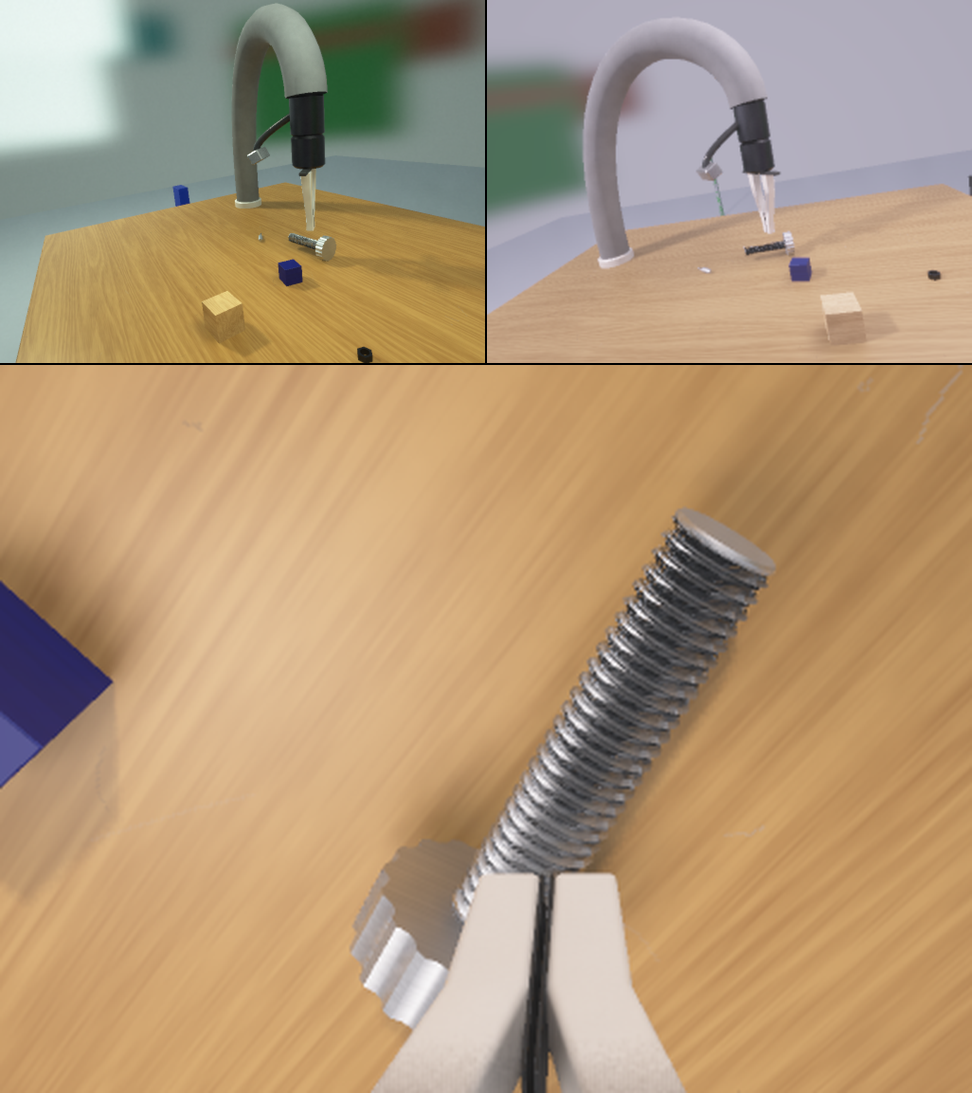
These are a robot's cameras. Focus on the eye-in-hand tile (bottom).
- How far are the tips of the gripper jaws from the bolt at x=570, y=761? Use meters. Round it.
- 0.03 m
